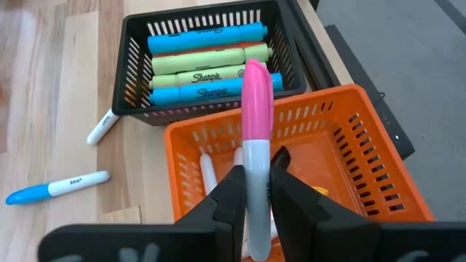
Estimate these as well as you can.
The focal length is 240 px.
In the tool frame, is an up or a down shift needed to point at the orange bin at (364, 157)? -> Down
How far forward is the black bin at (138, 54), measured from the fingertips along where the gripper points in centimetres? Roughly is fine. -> 15 centimetres
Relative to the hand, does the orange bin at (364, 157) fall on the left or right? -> Right
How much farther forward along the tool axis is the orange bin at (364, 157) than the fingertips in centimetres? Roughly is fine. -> 7 centimetres
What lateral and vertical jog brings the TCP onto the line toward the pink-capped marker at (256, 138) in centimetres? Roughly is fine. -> 0 centimetres left and 2 centimetres up
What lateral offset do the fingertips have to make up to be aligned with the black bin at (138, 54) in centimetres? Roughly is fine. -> 10 centimetres left
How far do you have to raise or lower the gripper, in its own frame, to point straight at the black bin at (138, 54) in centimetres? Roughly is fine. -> 5 centimetres up
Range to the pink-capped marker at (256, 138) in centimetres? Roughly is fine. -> 10 centimetres
